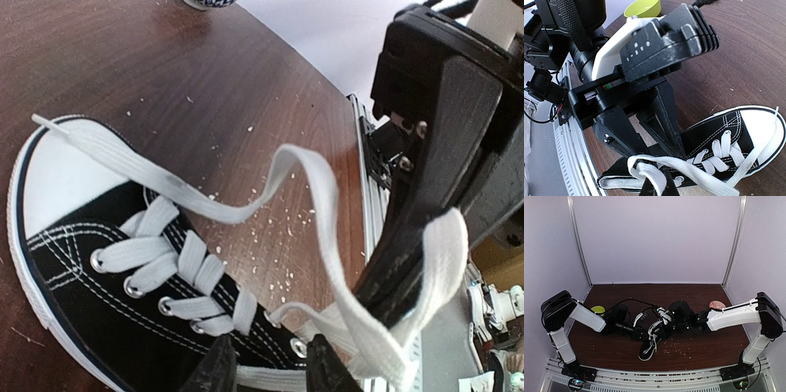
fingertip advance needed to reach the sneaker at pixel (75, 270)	5 millimeters
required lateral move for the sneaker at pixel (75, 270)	left
